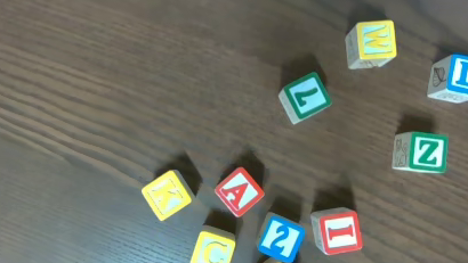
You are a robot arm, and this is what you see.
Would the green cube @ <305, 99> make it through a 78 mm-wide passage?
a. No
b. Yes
b.
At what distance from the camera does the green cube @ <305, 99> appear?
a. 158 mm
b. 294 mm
b.
